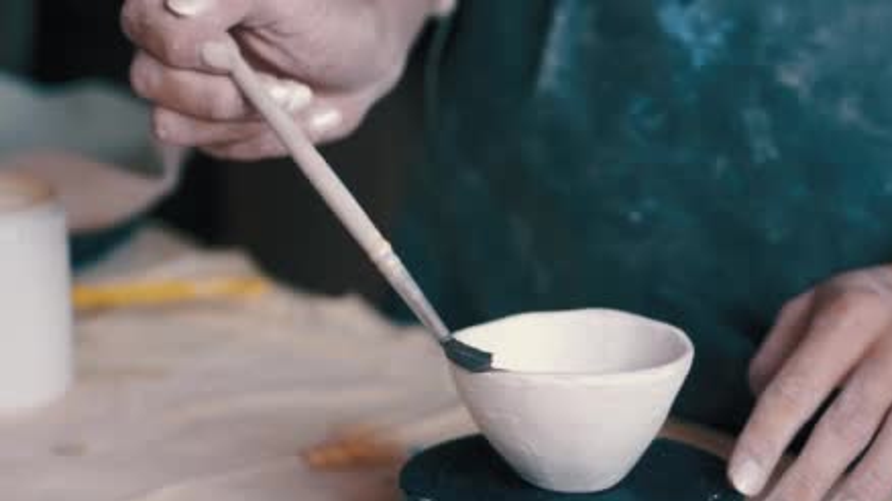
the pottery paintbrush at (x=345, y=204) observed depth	93.8cm
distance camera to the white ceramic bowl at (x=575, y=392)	90.2cm
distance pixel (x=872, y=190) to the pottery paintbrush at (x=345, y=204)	31.0cm
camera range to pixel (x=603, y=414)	91.0cm
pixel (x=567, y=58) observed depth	119.4cm
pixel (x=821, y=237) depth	115.5cm
